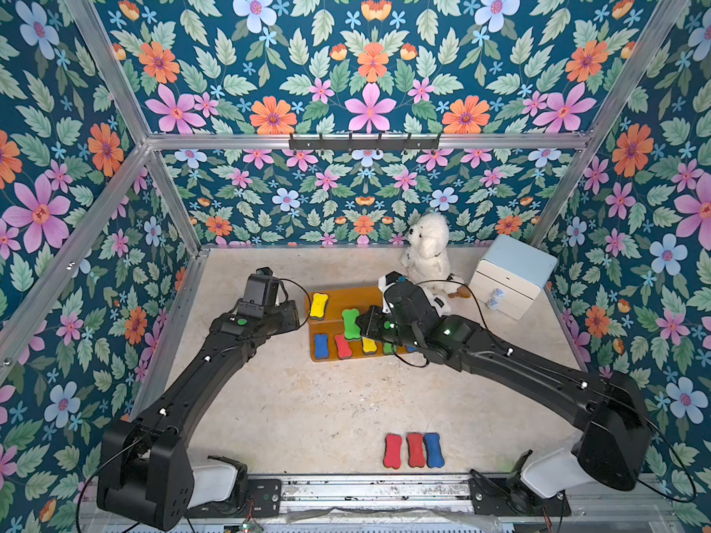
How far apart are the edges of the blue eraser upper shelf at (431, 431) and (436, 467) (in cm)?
7.4
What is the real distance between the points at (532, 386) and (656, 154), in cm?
66.8
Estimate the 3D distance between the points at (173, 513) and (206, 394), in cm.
13.9
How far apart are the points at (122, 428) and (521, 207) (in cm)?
118.7
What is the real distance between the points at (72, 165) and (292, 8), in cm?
56.3
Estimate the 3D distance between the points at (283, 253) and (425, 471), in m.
0.777
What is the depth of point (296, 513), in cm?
73.5
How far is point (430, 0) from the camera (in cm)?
72.5
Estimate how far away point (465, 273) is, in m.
1.177
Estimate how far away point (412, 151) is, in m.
1.001
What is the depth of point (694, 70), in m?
0.692
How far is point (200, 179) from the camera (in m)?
1.070
